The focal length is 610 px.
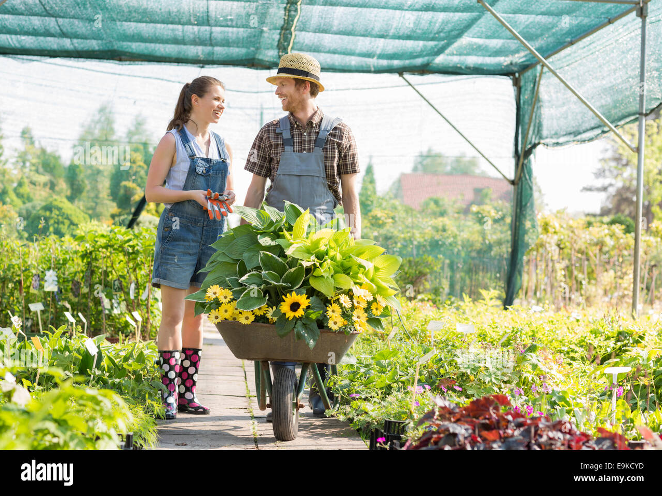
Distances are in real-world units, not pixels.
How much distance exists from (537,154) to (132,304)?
4228mm

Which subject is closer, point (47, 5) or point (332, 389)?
point (332, 389)

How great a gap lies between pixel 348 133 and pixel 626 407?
1.69m

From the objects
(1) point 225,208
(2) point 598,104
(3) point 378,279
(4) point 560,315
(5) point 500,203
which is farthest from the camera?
(5) point 500,203

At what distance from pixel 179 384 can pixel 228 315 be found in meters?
0.79

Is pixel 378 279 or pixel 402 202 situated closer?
pixel 378 279

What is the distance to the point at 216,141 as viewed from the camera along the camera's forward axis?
3034 millimetres

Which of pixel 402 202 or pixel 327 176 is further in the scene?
pixel 402 202

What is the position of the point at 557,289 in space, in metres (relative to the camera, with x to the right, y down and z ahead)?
(2.66, 0.49, 7.09)

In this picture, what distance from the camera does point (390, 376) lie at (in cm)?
281

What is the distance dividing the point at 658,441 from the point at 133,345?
2413 mm

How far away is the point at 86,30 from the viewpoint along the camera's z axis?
16.9ft

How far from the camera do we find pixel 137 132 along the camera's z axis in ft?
19.6

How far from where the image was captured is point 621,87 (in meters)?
4.99

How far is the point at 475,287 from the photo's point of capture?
21.4ft

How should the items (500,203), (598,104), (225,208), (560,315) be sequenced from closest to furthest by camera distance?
(225,208), (560,315), (598,104), (500,203)

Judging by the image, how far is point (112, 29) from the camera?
509 cm

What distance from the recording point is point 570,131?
570 centimetres

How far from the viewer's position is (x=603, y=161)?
21261 mm

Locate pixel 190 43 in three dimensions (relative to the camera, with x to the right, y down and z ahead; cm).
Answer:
(-125, -182, 539)

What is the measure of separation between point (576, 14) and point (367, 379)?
11.4ft

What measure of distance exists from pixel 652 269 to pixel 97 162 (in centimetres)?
621

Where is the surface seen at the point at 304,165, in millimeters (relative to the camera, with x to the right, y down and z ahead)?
(-126, -394, 2883)
